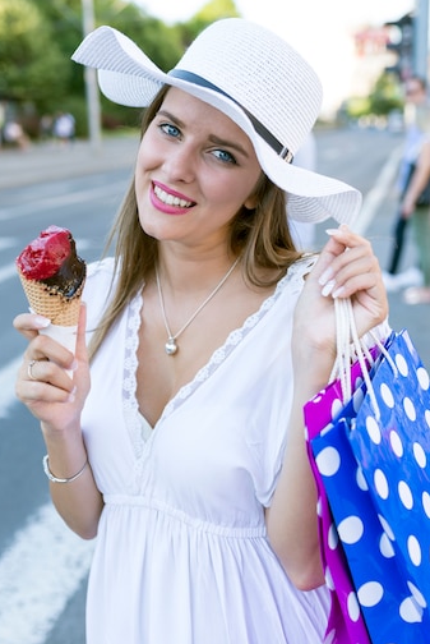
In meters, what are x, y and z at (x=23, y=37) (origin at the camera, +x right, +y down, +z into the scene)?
(-10.48, -15.55, 42.87)

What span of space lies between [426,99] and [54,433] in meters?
7.37

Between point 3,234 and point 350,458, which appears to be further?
point 3,234

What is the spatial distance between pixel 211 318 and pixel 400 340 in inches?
19.4

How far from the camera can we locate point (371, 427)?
112 cm

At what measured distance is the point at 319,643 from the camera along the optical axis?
5.11 feet

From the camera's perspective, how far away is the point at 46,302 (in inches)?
55.2

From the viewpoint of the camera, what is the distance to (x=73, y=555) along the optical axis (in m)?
3.47

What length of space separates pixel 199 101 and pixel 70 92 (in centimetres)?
5746

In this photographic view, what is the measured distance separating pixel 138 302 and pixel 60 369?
1.45 ft

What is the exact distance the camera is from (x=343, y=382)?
1208mm

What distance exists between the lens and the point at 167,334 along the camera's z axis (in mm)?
1789

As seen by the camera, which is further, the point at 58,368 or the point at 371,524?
the point at 58,368

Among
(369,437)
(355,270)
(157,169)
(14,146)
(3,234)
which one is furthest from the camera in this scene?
(14,146)

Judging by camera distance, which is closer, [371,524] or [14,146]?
[371,524]

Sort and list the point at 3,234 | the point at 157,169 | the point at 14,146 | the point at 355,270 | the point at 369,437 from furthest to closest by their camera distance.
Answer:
1. the point at 14,146
2. the point at 3,234
3. the point at 157,169
4. the point at 355,270
5. the point at 369,437

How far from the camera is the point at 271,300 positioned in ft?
5.28

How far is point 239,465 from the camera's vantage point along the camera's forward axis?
1495 mm

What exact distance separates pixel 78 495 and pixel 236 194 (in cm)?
72

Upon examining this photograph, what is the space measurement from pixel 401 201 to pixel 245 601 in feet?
22.9

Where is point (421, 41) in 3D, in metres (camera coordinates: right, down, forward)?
(3.48, -4.72, 13.35)

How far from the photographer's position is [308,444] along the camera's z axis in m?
1.16

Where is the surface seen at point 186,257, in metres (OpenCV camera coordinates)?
(-0.06, -0.14, 1.77)
